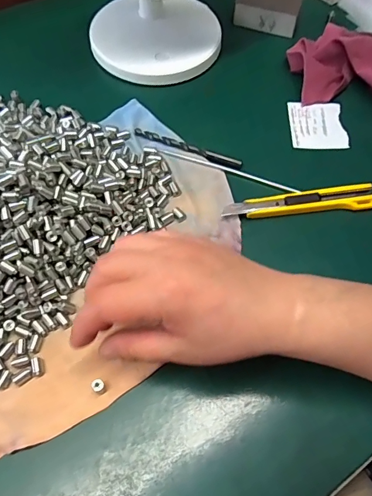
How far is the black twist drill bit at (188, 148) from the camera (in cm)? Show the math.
Edge pixels: (134, 131), (242, 166)
True size ~ 10.3 cm
Apparent size = sqrt((242 - 134)**2 + (166 - 131)**2) = 114 px
Focal length ~ 420 px
Depth = focal length * true size / apparent size = 420 * 10.3 / 114 = 37.9 cm
